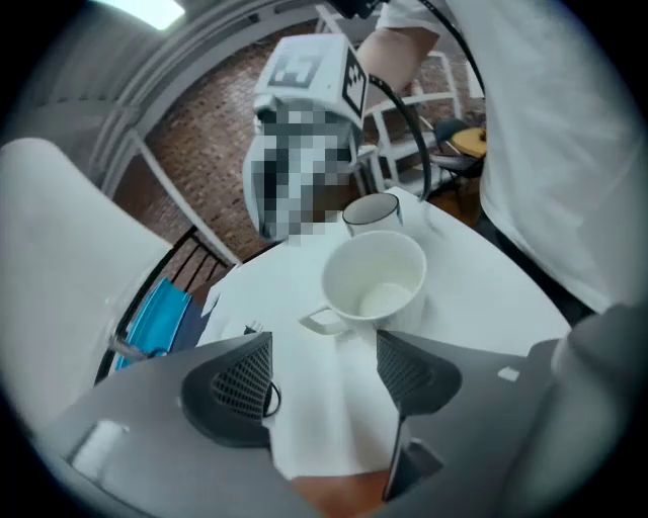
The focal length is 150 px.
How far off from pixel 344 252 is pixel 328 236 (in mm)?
216

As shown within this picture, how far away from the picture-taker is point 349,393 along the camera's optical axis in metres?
0.134

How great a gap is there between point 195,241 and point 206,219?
1.081 feet

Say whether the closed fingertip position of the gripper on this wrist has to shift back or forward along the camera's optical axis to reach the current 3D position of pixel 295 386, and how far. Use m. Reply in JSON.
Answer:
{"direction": "forward", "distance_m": 0.050}

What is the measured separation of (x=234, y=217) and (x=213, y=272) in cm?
86.9

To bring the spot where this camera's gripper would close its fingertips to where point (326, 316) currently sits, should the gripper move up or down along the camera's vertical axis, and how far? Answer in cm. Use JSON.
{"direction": "down", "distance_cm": 3.4}

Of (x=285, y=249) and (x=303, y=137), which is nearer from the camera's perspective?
(x=303, y=137)

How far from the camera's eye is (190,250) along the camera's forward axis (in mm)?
1835

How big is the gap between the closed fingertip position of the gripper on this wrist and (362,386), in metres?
0.097

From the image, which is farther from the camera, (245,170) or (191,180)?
(191,180)

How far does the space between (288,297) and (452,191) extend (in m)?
1.934

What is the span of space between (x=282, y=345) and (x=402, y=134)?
92.13 inches

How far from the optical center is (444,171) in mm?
1264

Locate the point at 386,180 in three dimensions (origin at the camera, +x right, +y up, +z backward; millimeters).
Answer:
(725, 897, -1607)

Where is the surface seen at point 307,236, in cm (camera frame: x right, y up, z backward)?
(-4.5, 5.6, -40.5)

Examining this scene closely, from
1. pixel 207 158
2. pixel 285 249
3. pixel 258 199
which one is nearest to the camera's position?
pixel 258 199

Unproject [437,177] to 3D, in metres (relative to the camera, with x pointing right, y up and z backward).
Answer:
(1.220, 0.857, -1.308)

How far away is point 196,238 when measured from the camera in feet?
5.563

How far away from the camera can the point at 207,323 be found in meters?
0.356

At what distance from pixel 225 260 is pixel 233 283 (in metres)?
2.053

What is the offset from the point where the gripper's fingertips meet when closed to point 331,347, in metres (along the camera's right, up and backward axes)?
(0.002, -0.064, -0.070)

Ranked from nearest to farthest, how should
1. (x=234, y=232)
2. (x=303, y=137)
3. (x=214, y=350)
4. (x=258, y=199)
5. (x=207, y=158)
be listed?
(x=214, y=350)
(x=303, y=137)
(x=258, y=199)
(x=207, y=158)
(x=234, y=232)

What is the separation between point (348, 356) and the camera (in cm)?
16.3

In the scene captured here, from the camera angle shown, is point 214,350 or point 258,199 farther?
point 258,199

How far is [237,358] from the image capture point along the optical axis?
52mm

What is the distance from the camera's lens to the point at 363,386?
0.436 ft

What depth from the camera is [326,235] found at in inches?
14.40
